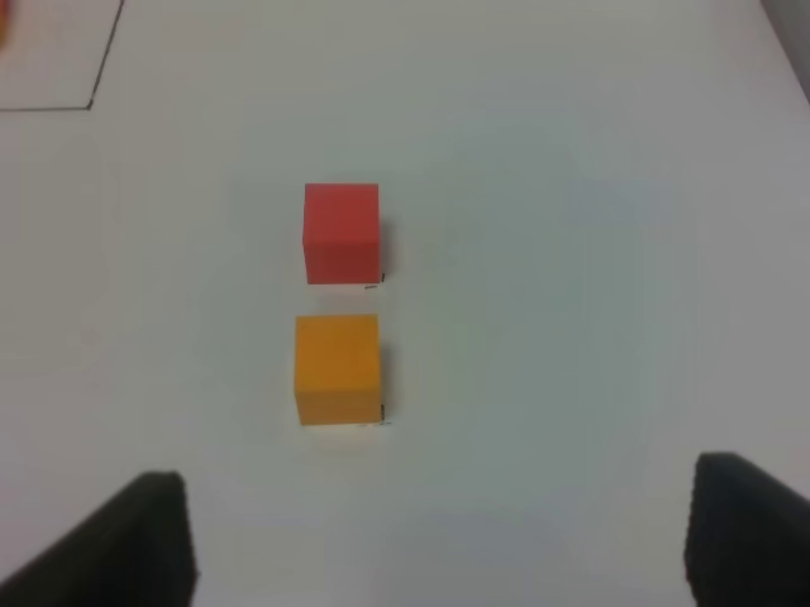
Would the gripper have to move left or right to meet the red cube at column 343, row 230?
I'm going with left.
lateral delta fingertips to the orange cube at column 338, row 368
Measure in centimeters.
Just about 2.8 cm left.
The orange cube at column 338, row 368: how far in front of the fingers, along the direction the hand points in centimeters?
About 22.6 cm along the axis.
